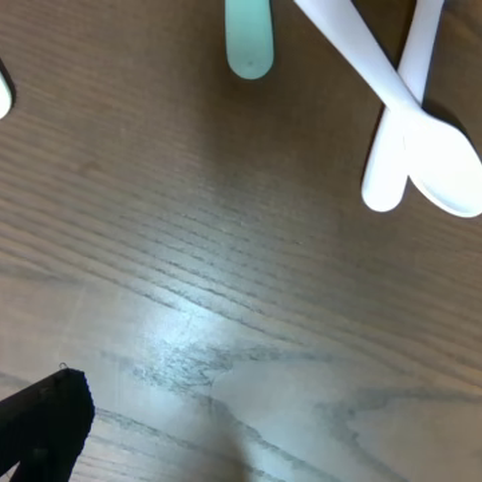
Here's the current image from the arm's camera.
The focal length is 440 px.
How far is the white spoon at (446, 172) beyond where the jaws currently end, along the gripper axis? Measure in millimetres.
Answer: 139 millimetres
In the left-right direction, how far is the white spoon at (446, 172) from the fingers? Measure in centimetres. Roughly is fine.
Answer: 8 centimetres to the right
